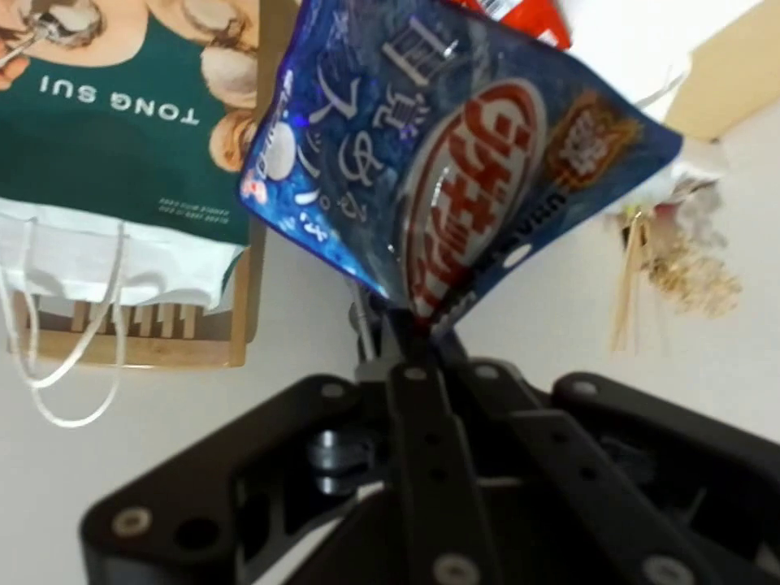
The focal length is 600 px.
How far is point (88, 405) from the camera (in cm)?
132.3
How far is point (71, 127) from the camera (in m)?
0.349
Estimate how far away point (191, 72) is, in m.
0.393
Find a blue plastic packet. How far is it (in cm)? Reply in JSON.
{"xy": [448, 143], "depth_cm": 13.0}
